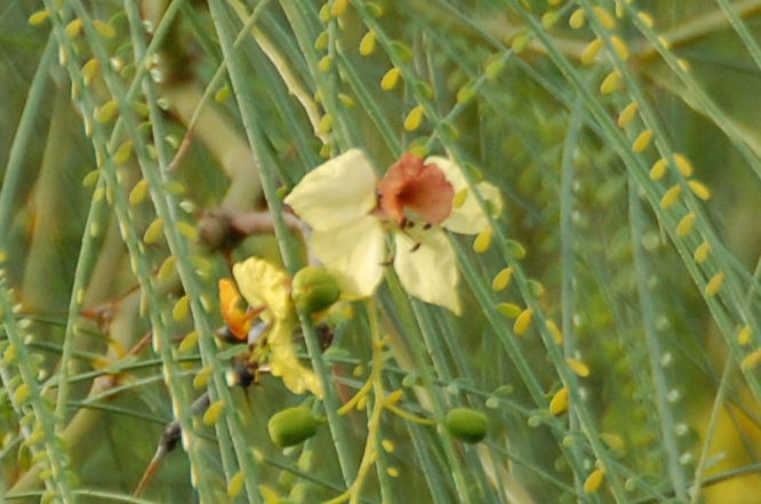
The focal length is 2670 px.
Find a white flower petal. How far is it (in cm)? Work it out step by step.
Position in the image: (335, 191)
Endpoints: (298, 214), (371, 169)
Apparent span = sqrt((371 - 298)**2 + (214 - 169)**2) = 86 px
Actual span ~ 1.0 cm
Distance from the camera = focal length * actual span / apparent span = 2670 * 1.0 / 86 = 31.0 cm
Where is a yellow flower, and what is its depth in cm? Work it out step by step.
Position in the image: (394, 213)
Endpoints: (285, 201), (486, 226)
Apparent span = sqrt((486 - 285)**2 + (226 - 201)**2) = 203 px
Actual span ~ 2.5 cm
Distance from the camera = focal length * actual span / apparent span = 2670 * 2.5 / 203 = 32.9 cm
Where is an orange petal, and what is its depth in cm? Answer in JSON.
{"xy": [416, 191], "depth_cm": 32.3}
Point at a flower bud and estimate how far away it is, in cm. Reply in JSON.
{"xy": [314, 289], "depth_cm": 31.0}
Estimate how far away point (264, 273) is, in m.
0.320
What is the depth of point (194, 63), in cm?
48.8
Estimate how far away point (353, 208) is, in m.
0.327
